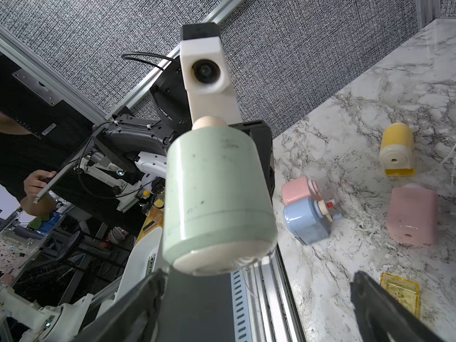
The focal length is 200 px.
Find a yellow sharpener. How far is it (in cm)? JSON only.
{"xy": [397, 145], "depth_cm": 34.4}
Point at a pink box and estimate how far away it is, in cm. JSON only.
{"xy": [413, 208], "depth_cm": 28.1}
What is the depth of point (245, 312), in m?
0.42
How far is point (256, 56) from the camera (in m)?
0.65
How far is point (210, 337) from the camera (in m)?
0.43
